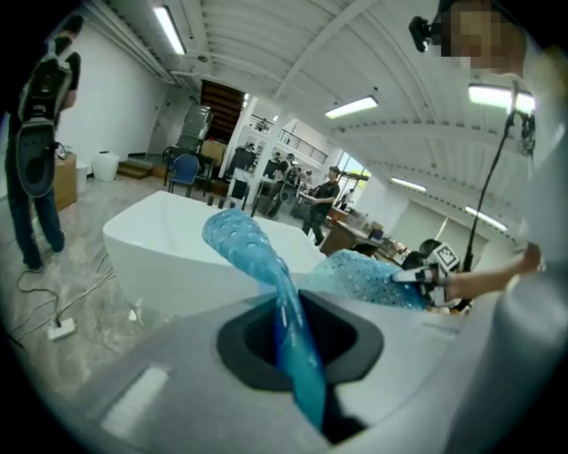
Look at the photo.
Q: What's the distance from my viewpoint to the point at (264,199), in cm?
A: 339.0 cm
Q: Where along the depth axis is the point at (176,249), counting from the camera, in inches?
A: 20.9 in
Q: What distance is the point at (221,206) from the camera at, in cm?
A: 115.8 cm
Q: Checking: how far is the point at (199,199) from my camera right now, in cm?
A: 249.1 cm
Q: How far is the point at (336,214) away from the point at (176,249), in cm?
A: 464.1 cm
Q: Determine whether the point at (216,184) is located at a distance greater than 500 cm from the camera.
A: No
